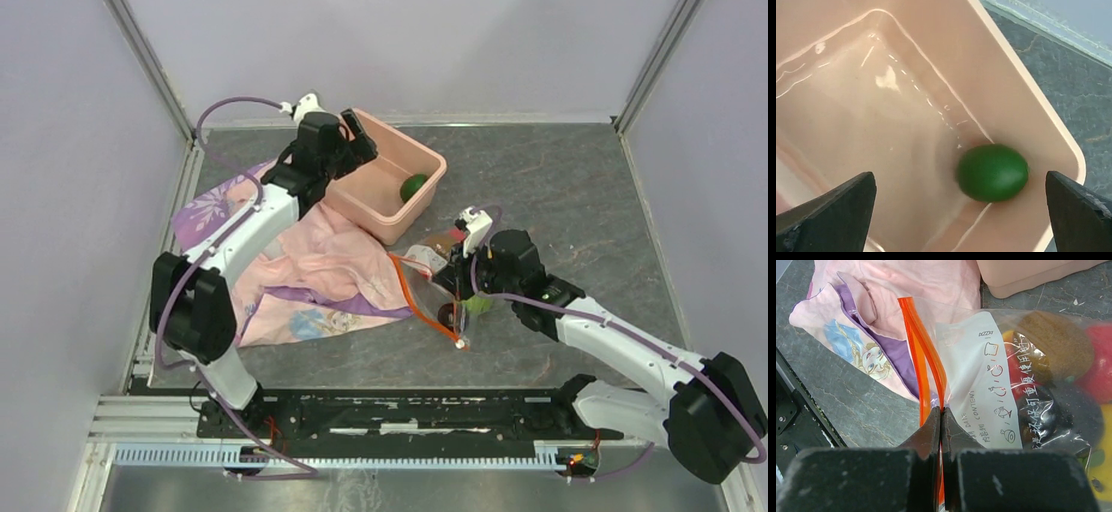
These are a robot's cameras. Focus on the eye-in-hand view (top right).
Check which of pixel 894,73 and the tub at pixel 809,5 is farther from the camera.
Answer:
Pixel 894,73.
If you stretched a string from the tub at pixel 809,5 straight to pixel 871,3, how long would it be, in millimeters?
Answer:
90 mm.
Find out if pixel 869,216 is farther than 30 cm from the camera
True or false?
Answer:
False.
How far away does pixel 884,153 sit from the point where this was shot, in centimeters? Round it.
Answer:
35 cm.
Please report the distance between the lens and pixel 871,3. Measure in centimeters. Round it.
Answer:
31 cm.
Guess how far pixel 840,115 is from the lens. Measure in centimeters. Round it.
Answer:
33 cm.
